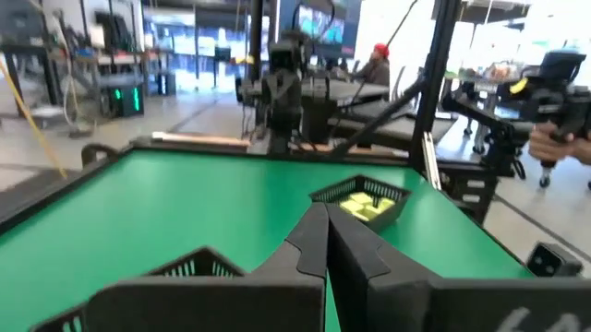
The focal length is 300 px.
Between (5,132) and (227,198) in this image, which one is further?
(5,132)

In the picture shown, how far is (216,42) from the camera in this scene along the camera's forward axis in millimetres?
5084

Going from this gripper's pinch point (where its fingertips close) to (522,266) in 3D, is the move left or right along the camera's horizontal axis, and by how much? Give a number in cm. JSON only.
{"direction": "right", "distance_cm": 31.2}

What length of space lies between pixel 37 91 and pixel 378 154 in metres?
5.05

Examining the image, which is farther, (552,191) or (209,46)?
(209,46)

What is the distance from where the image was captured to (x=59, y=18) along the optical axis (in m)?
3.67

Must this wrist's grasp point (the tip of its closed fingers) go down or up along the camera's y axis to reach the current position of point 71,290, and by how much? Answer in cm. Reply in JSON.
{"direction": "down", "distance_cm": 11.2}

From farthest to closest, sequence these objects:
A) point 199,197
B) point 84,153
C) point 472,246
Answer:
point 84,153 > point 199,197 > point 472,246

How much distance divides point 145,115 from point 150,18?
1.59 m

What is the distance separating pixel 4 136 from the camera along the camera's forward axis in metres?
3.19

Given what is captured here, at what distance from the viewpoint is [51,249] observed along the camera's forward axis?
38.0 cm

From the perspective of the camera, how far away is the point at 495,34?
12.584ft

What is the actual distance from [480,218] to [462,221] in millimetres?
369

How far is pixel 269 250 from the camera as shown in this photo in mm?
419

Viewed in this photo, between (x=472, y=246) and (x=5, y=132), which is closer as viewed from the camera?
(x=472, y=246)

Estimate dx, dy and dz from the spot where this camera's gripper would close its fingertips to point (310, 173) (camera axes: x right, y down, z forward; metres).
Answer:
(0.020, -0.008, 0.589)

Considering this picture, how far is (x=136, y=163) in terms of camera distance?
669 millimetres

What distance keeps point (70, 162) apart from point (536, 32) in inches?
207.32

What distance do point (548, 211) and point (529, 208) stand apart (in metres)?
0.14

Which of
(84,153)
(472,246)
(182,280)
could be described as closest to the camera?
(182,280)

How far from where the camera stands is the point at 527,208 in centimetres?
260.6

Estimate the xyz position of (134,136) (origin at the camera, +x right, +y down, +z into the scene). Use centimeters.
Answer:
(-196.5, -39.9, 357.2)

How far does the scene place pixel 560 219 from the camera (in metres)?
2.45

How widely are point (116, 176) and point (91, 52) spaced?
4.56m

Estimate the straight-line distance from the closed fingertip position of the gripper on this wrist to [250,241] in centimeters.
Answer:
34.4

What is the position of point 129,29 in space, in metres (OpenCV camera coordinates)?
(-2.605, -2.173, 4.586)

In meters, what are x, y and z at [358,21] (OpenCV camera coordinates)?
(0.308, -0.750, 1.510)
